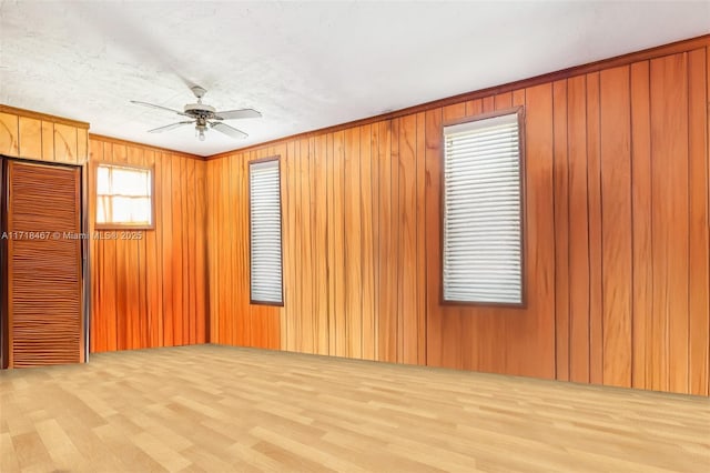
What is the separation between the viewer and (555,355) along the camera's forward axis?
10.9ft

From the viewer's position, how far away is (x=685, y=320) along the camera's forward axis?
113 inches

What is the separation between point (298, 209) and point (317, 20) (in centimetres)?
267

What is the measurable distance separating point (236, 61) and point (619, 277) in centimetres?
365

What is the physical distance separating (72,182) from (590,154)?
17.9ft

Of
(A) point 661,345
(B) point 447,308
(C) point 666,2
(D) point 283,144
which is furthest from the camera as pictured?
(D) point 283,144

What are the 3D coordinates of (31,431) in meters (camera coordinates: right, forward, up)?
(-2.02, 2.31, -1.22)

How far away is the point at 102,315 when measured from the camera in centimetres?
488

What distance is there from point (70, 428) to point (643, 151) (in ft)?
15.2

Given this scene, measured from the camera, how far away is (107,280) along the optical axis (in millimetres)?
4934

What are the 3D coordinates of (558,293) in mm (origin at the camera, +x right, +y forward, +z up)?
(1830, 3322, -514)

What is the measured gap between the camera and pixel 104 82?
11.1ft

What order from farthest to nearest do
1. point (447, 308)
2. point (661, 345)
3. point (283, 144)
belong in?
point (283, 144)
point (447, 308)
point (661, 345)

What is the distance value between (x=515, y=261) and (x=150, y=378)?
364 centimetres

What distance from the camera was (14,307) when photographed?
395 cm

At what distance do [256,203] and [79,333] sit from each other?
2623 mm

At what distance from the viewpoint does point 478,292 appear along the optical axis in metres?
3.66

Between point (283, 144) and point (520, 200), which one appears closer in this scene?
point (520, 200)

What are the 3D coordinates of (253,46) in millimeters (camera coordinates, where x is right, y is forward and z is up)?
(-779, 2836, 1460)

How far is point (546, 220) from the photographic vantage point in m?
3.38

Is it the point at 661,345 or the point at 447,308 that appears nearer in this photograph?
the point at 661,345

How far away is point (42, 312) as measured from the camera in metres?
4.10

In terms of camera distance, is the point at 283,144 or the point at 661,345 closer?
the point at 661,345
